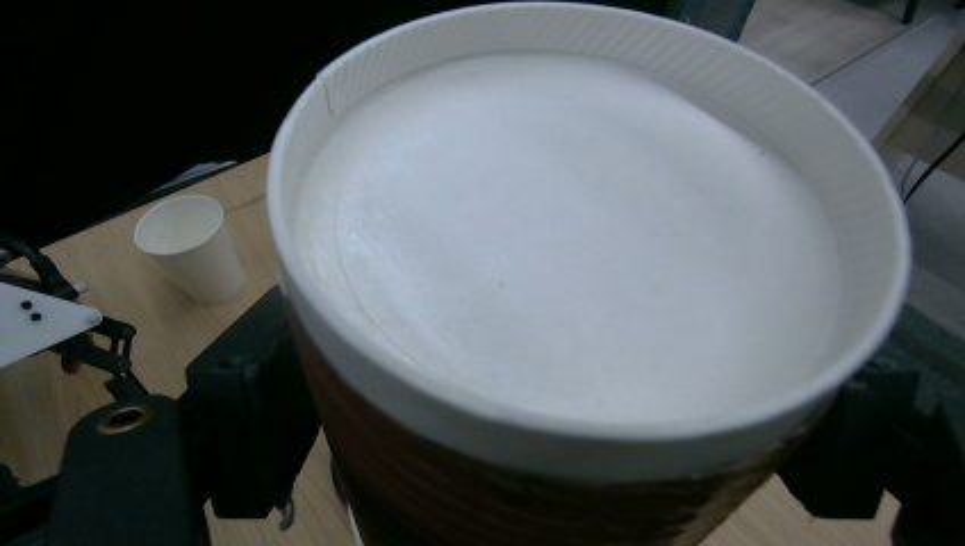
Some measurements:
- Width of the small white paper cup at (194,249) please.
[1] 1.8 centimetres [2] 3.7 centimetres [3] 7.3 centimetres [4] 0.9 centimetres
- 3
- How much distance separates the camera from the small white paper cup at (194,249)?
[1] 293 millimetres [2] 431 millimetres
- 2
